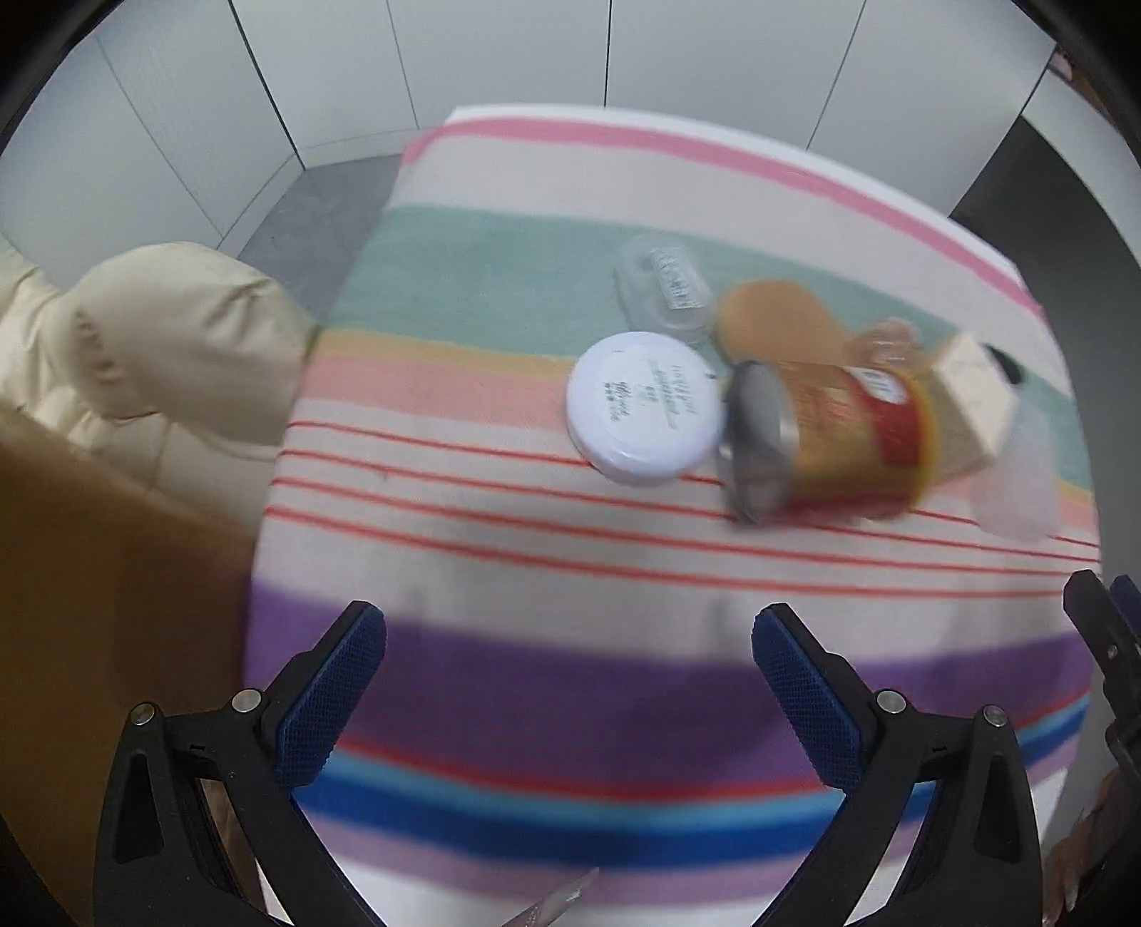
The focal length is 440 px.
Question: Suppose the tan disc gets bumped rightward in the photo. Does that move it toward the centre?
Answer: No.

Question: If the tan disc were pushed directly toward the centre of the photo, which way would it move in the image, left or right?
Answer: Left.

